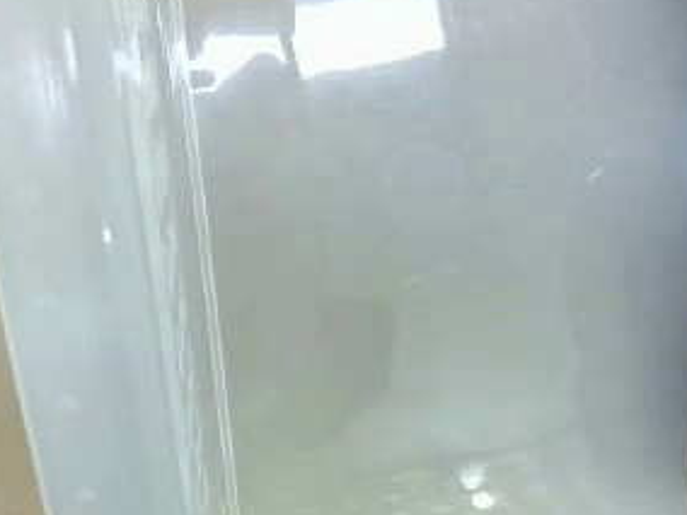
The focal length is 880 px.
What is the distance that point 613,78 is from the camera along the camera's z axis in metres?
0.193

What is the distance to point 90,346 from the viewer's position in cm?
8.2

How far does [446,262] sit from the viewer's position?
0.650ft

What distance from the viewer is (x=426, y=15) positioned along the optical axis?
181mm

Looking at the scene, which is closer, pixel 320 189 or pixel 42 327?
pixel 42 327

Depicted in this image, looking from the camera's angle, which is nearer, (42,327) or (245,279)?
(42,327)

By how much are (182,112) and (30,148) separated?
0.346 feet

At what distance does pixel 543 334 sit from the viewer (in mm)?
208

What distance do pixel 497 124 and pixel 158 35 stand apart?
0.246 feet

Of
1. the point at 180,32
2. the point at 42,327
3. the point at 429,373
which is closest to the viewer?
the point at 42,327

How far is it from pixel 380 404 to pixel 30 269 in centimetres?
13.8

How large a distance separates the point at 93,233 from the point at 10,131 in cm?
1.3

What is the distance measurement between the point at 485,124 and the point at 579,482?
9.9 cm

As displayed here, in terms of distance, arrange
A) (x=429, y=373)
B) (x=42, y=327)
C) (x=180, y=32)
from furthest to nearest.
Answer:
(x=429, y=373) > (x=180, y=32) > (x=42, y=327)

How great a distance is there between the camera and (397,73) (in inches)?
7.23

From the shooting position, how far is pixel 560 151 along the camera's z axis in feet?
0.641

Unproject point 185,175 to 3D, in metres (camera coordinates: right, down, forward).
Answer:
(-0.033, -0.017, 0.181)

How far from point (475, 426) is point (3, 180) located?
0.159 m

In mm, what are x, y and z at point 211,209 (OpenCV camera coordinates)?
(-28, -11, 186)

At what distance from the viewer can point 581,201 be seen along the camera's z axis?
200 millimetres

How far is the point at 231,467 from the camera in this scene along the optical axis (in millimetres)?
204

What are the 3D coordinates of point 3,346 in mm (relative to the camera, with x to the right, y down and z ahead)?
(-78, 20, 190)
